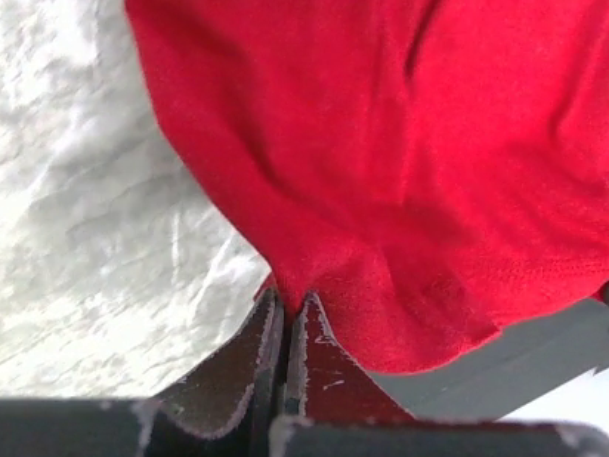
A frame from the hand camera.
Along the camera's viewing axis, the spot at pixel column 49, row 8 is 154 mm out.
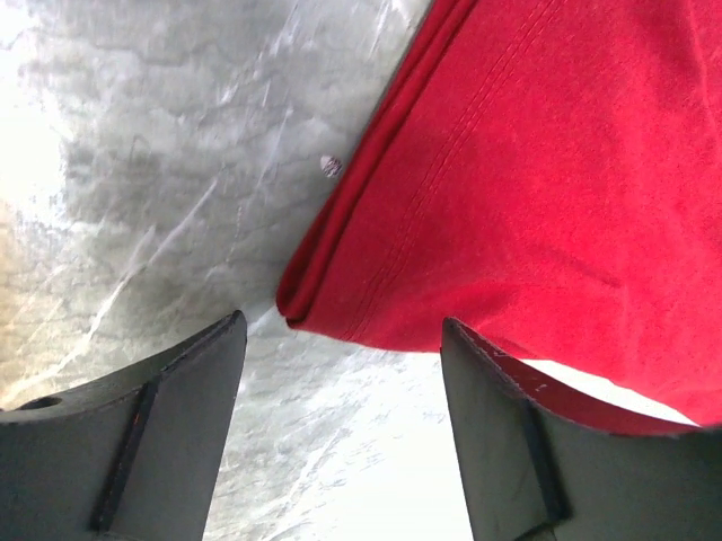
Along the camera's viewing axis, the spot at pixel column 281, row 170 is 128 mm out.
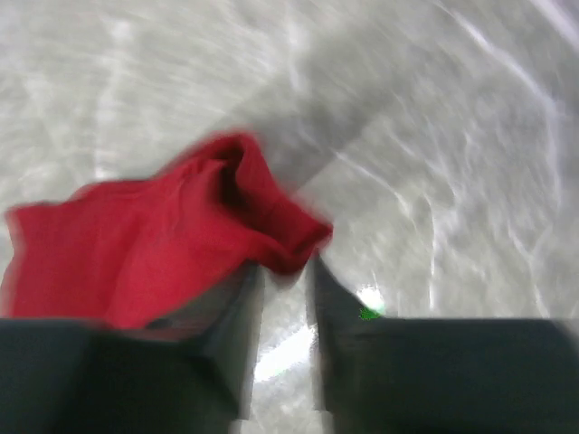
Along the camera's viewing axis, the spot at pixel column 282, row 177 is 311 mm out.
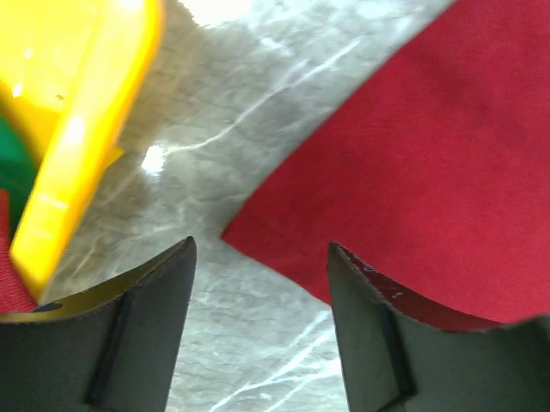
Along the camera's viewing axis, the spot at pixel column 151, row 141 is 145 mm out.
